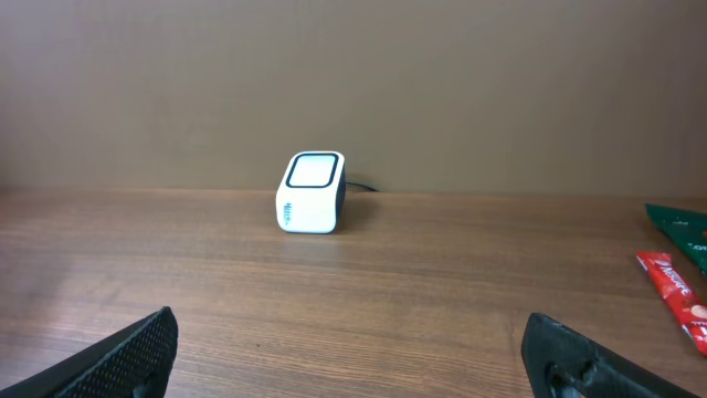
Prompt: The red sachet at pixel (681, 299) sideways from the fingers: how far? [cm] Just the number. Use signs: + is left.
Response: -31.6

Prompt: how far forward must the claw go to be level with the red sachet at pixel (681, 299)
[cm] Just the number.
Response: 20.0

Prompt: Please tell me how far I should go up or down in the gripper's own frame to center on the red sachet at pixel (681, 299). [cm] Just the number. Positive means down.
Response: 15.9

